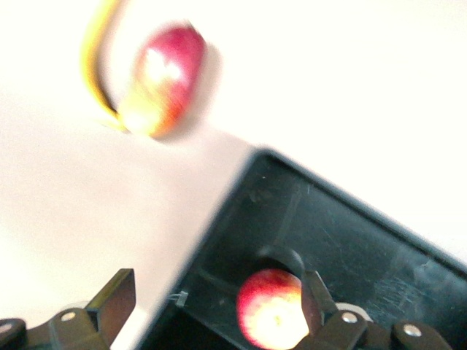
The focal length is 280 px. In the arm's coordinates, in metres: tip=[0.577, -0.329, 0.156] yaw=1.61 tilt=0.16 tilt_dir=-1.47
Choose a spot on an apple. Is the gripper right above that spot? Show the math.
Apple: at (270, 313)
Where the gripper would land: (249, 218)
Error right in the image ≈ 0.025 m
Error up in the image ≈ -0.072 m
Image right, in the arm's axes = (cos(yaw), sin(yaw)) = (cos(1.61), sin(1.61)) = (-0.039, 0.999)
Image up, in the arm's axes = (-sin(yaw), cos(yaw)) = (-0.999, -0.039)
Move = error right · image right + error up · image up = 0.025 · (-0.039, 0.999) + (-0.072) · (-0.999, -0.039) = (0.071, 0.028) m
Goal = tip + move = (0.577, -0.329) + (0.071, 0.028) = (0.648, -0.301) m
Distance to move = √(0.071² + 0.028²) = 0.076 m
Lined up (within 0.02 m)? 0.076 ≥ 0.02, so no
